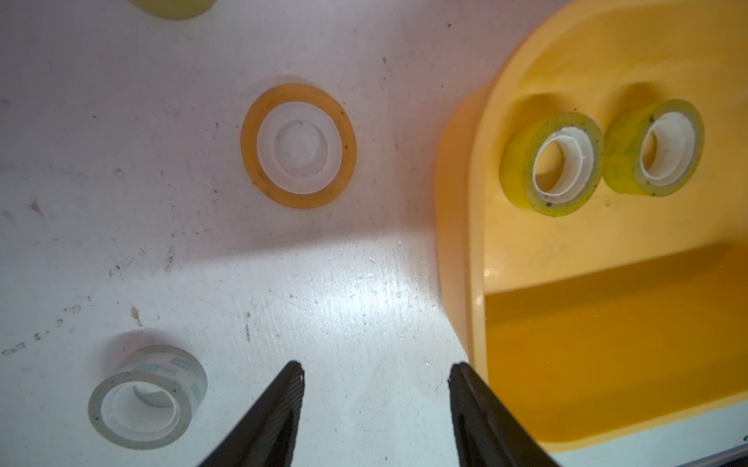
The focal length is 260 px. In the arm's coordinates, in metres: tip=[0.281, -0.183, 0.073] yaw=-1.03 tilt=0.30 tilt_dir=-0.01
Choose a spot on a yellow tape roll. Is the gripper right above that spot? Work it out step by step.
Yellow tape roll: pixel (671, 120)
Going straight down, the gripper lands at: (357, 297)
Gap right in the image ≈ 0.170 m
Gap up in the image ≈ 0.093 m
Image right, in the arm's axes = (cos(yaw), sin(yaw)) = (cos(-1.03), sin(-1.03)) = (0.515, -0.857)
Image up, in the arm's axes = (-sin(yaw), cos(yaw)) = (0.857, 0.515)
Move = gap right × image right + gap up × image up = 0.170 × (0.515, -0.857) + 0.093 × (0.857, 0.515) = (0.167, -0.098) m
Target = tip + move = (0.281, -0.183) + (0.167, -0.098) = (0.448, -0.281) m
Distance to move = √(0.167² + (-0.098)²) = 0.194 m
Lined up (within 0.02 m)? 0.194 ≥ 0.02, so no
